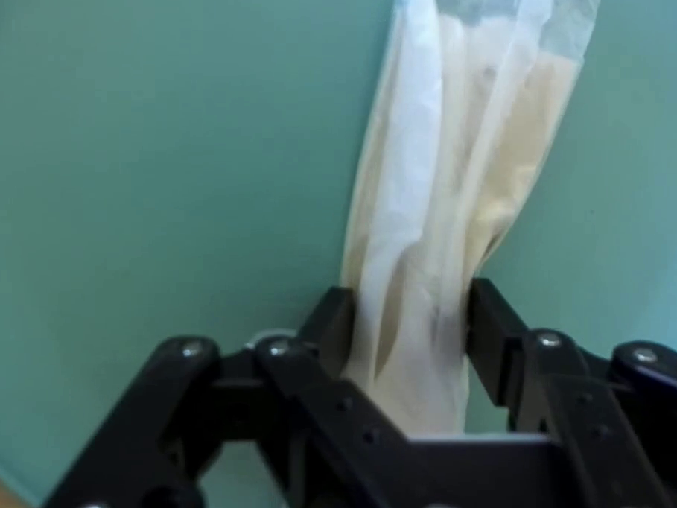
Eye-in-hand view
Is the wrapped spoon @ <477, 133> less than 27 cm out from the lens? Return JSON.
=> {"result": true}
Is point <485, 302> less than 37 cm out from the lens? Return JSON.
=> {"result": true}
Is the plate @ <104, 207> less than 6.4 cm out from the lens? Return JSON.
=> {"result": false}
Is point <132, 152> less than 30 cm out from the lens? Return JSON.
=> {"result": true}
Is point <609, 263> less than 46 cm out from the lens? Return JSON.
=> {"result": true}
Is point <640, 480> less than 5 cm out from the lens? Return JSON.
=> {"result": false}
